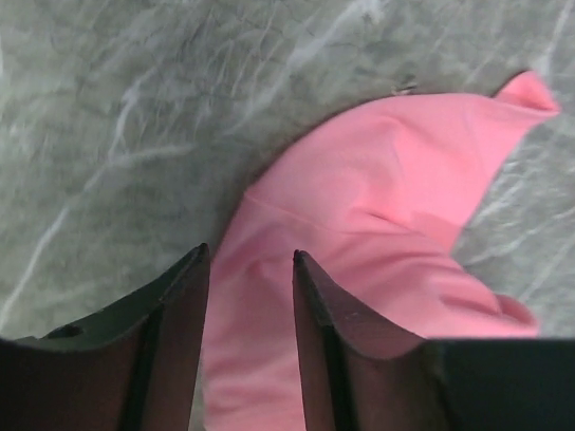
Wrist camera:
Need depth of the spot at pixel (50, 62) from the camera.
4.6 in.
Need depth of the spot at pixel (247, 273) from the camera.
6.7 in.
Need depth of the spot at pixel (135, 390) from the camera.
2.7 in.
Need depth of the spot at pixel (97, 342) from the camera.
2.5 in.
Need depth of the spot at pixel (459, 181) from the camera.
8.2 in.
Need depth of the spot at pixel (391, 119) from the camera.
6.9 in.
